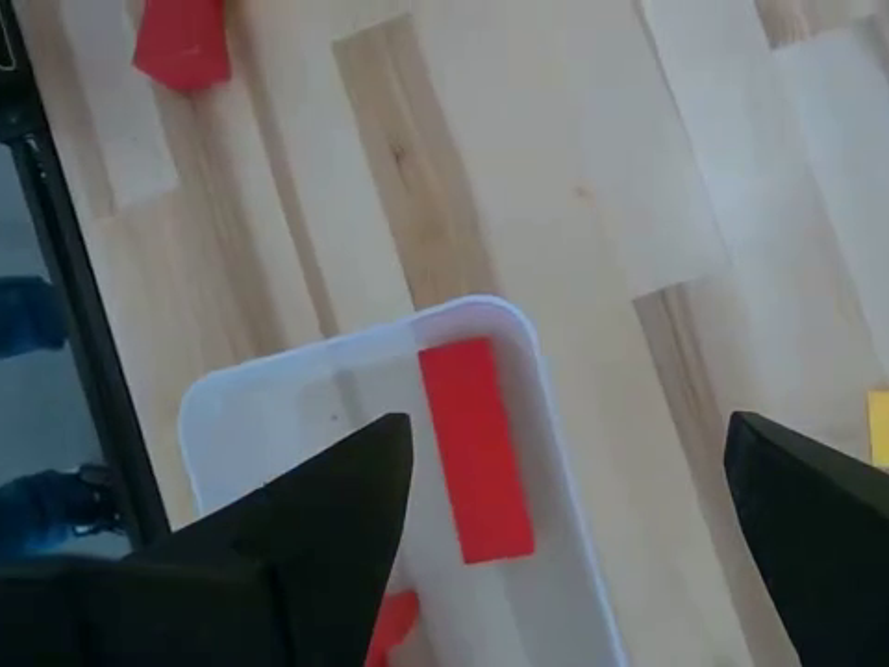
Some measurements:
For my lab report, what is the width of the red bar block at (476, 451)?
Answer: 1.2 inches
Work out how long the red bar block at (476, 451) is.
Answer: 3.7 inches
